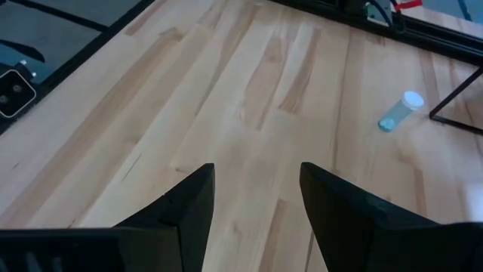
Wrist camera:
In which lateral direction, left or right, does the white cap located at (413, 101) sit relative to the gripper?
Right.

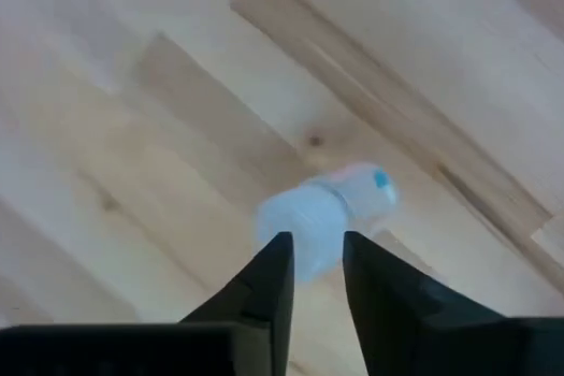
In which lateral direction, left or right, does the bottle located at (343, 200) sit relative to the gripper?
Right.

